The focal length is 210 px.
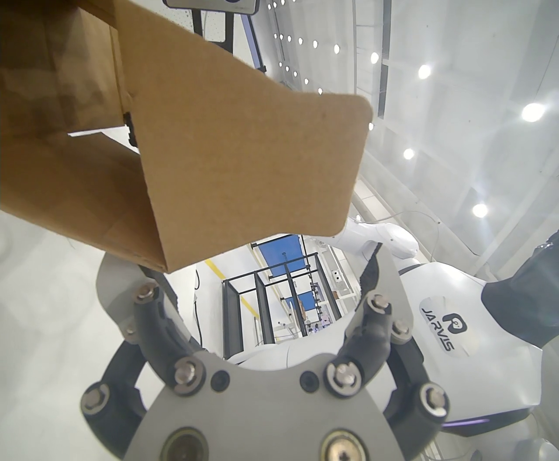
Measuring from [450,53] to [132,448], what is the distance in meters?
4.642

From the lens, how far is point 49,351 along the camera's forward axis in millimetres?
177

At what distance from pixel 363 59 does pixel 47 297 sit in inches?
233.44

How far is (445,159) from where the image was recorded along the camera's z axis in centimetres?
343.7

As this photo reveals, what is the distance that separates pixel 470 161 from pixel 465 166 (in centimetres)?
11.4

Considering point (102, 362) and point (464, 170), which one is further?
point (464, 170)

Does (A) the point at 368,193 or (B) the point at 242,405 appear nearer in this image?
(B) the point at 242,405

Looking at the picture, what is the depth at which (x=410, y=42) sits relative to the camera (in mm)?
3192

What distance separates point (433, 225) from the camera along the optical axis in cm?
404.1

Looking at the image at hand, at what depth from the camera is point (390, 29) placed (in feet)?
11.120

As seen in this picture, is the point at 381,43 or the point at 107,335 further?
the point at 381,43

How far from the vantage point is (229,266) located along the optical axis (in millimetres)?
2817

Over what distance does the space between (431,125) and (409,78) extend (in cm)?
92.3

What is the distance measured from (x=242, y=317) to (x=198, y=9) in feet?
9.185

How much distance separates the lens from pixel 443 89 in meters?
3.034

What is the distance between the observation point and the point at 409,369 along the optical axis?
0.222 feet

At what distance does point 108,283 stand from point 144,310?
0.067 feet

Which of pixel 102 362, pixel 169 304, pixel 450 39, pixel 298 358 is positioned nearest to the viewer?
pixel 169 304

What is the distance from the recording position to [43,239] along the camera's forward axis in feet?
0.667

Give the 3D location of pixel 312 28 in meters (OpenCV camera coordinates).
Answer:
(1.158, -5.235, 4.993)

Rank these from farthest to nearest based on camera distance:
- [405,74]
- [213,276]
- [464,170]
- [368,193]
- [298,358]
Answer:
1. [368,193]
2. [405,74]
3. [464,170]
4. [213,276]
5. [298,358]

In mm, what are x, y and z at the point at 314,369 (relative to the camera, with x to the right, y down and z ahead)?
(13, 39, 59)

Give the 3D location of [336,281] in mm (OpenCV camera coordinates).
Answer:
(1527, 1032, 4571)
